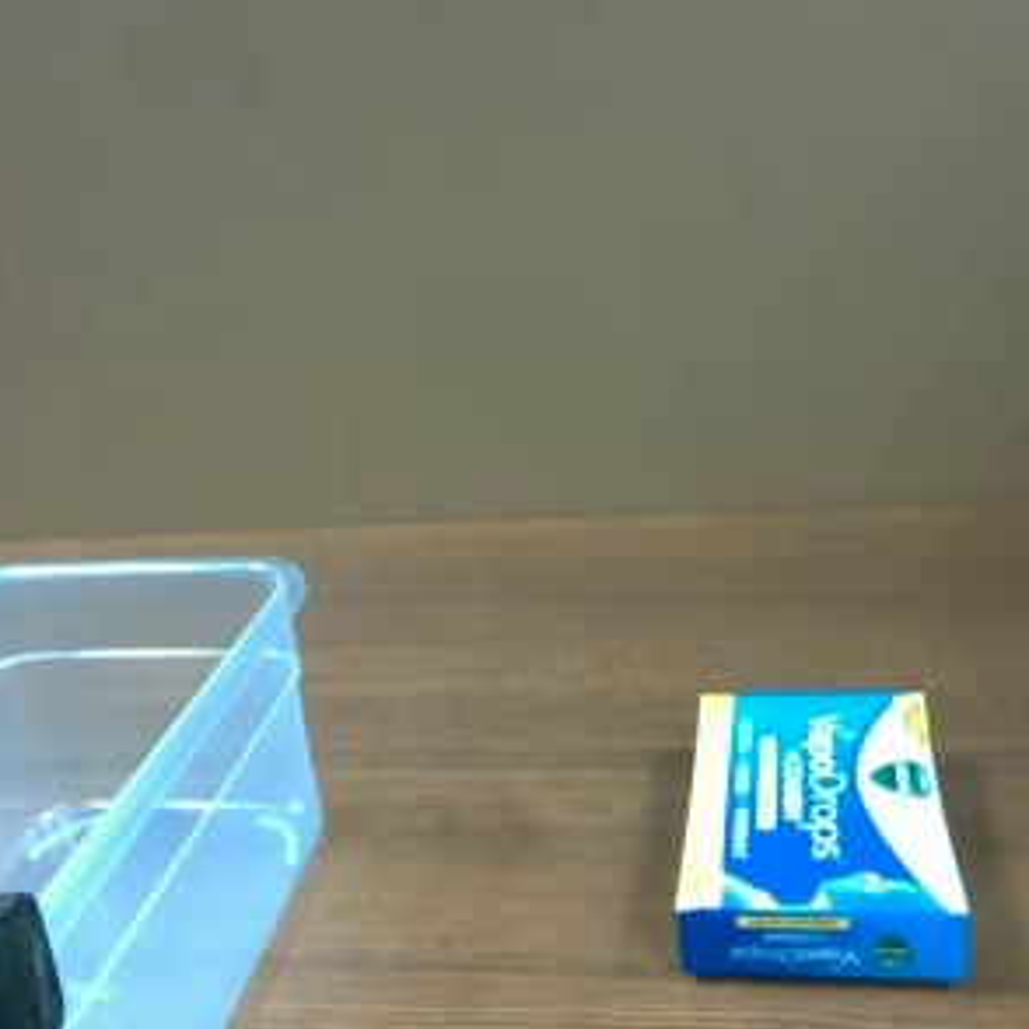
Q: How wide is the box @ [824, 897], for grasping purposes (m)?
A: 0.078 m.
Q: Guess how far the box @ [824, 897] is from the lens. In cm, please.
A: 31.8 cm.
